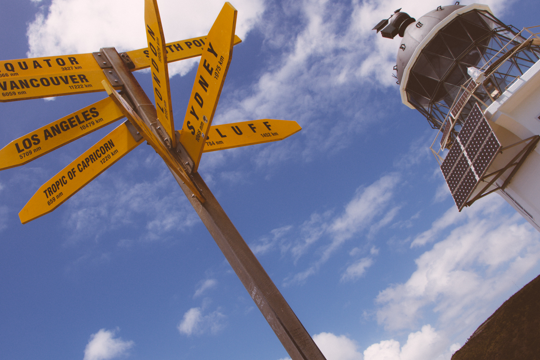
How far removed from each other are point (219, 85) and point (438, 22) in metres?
17.2

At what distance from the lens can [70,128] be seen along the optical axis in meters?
4.49

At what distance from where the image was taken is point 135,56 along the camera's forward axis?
5.28 meters

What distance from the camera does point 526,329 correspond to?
23.7 metres

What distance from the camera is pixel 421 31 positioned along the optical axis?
17161 mm

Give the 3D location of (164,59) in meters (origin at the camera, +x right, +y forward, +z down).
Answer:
(-1.15, 3.58, -1.31)

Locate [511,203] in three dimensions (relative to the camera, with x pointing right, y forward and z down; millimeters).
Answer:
(11377, 16198, 1086)

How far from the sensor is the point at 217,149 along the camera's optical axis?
4395 millimetres

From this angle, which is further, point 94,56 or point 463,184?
point 463,184

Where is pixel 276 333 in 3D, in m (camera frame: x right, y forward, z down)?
(0.06, 3.30, 1.49)

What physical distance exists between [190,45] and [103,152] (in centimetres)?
251

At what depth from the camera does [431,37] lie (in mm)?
16571

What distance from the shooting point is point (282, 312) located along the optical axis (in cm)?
327

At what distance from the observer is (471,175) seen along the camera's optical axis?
46.7 feet

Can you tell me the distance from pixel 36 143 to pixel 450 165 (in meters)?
16.4

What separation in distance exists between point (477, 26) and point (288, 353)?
1856 centimetres

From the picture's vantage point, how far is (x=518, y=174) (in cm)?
1440

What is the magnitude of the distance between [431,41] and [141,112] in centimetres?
1675

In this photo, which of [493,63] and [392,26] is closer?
[493,63]

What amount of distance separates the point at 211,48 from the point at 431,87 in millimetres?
16927

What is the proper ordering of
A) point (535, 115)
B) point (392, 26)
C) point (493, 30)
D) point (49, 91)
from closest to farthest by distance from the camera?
1. point (49, 91)
2. point (535, 115)
3. point (493, 30)
4. point (392, 26)

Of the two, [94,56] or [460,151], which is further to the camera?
[460,151]

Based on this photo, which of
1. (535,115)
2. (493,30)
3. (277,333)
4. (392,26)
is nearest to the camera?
(277,333)
